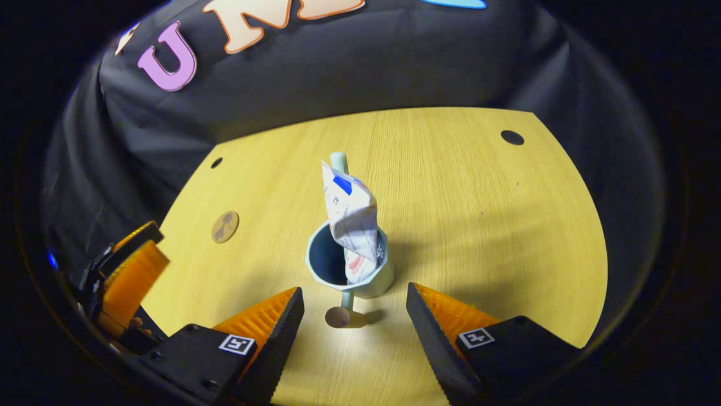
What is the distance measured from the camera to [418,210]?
0.308 metres

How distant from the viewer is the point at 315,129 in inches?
21.35

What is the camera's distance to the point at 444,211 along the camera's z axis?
11.60 inches

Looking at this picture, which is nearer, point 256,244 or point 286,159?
point 256,244

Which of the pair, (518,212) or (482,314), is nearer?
(482,314)

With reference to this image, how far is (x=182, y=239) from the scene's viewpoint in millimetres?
403

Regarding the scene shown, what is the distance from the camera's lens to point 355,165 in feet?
1.332

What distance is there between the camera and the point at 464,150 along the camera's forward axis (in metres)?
0.361

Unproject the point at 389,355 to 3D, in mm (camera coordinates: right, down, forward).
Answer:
(37, 209, 185)

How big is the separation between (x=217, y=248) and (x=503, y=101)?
82.7 centimetres

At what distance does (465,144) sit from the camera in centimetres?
37.1

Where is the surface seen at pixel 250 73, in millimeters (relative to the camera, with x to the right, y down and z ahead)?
(-309, -419, 417)

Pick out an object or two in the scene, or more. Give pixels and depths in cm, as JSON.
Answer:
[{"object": "cup", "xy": [326, 268], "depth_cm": 20.4}, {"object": "desktop", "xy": [487, 223], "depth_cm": 26.2}]

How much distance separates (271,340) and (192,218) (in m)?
0.570

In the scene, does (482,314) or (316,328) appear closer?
(482,314)

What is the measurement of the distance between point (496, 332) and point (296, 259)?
29.3cm

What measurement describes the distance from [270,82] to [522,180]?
659 mm

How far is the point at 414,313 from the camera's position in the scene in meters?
0.121
